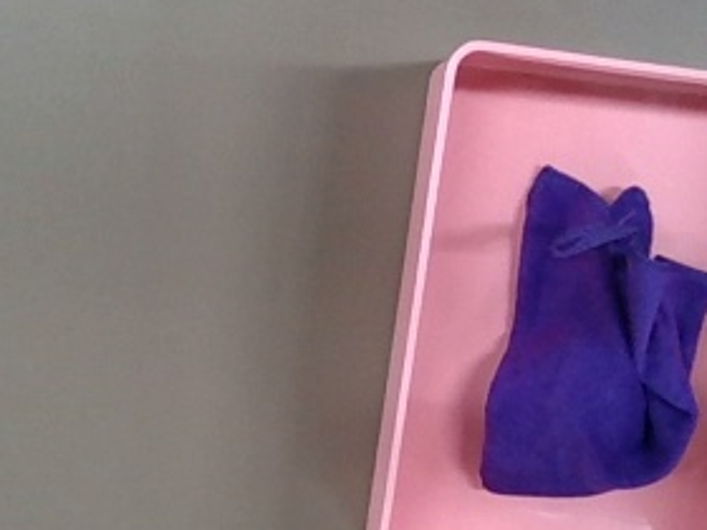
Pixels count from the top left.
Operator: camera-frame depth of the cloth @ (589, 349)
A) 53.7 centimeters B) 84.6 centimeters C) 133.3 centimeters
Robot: A
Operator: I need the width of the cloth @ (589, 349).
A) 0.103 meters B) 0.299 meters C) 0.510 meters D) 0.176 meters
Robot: A
